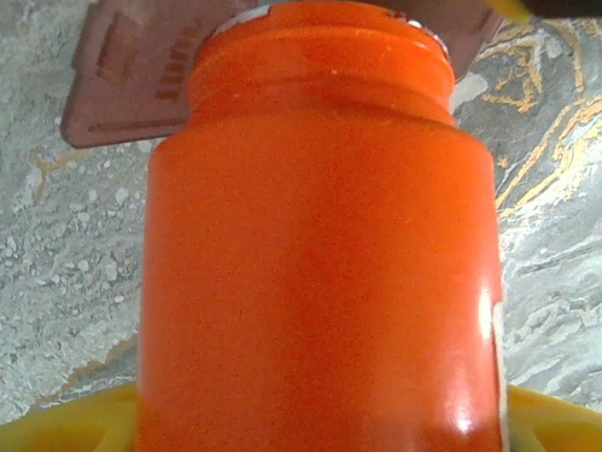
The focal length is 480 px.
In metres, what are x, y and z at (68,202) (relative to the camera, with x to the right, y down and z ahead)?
(-0.061, -0.006, 0.126)

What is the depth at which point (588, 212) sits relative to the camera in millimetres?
122

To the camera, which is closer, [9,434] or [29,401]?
[9,434]

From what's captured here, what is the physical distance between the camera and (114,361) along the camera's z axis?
0.145 meters

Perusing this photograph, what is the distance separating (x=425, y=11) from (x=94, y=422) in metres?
0.087

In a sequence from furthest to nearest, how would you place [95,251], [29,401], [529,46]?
1. [29,401]
2. [95,251]
3. [529,46]

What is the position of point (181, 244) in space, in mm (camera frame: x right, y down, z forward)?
(-15, 2, 59)

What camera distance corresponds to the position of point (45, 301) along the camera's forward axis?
0.137 meters

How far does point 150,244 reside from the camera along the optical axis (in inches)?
2.57

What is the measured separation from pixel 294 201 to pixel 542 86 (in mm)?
86

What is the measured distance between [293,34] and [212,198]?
0.024m

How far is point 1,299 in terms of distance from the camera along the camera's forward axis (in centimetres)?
13.8

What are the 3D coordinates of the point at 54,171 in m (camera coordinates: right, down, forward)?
(-0.063, -0.014, 0.123)

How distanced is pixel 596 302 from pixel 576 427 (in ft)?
0.261

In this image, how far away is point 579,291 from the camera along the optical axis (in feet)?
0.429

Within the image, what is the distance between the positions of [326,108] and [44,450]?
61 mm

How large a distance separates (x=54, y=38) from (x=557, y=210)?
13.2cm

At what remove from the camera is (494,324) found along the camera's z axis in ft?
0.208

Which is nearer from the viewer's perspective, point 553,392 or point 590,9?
point 590,9

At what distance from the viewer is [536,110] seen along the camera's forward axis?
113 millimetres

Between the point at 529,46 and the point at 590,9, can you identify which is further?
the point at 529,46

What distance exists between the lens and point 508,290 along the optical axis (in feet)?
0.431

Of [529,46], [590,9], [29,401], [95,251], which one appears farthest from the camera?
[29,401]
